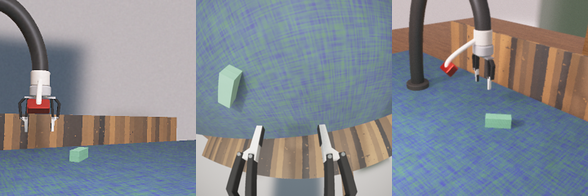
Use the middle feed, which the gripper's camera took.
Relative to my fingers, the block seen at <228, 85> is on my left.
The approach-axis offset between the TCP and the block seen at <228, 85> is 57 millimetres.
